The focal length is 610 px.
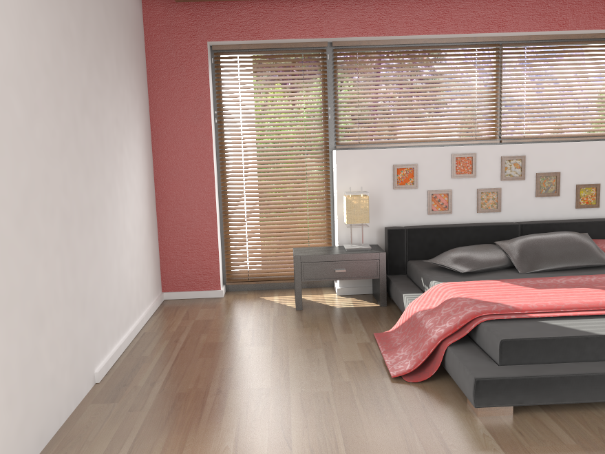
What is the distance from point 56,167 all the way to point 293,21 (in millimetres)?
2713

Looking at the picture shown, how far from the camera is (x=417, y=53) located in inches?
203

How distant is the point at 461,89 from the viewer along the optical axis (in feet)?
17.1

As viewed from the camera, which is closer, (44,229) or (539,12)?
(44,229)

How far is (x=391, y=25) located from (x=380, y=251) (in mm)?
1845

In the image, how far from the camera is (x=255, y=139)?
208 inches

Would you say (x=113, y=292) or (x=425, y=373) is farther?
(x=113, y=292)

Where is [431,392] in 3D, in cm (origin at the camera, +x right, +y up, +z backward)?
(64, -82, -302)

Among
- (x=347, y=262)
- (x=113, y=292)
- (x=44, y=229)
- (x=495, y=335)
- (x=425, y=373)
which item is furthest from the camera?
(x=347, y=262)

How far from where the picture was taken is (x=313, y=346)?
380 cm

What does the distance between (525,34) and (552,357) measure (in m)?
3.27

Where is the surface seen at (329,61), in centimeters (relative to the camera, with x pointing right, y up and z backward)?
(23, 139, -519)

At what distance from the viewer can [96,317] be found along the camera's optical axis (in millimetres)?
3363

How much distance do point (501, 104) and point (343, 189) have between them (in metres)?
1.60

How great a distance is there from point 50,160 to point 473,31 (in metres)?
3.60

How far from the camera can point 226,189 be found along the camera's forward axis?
525 centimetres

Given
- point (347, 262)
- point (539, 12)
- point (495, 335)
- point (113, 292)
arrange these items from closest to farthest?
1. point (495, 335)
2. point (113, 292)
3. point (347, 262)
4. point (539, 12)

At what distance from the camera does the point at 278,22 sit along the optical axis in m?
4.93

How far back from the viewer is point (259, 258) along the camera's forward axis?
5350mm

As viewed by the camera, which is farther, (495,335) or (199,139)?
(199,139)

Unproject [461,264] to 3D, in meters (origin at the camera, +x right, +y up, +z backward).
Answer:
(1.12, -0.26, -4.29)

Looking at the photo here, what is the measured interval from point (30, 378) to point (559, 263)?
3.44 meters

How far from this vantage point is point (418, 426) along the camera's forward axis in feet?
8.69
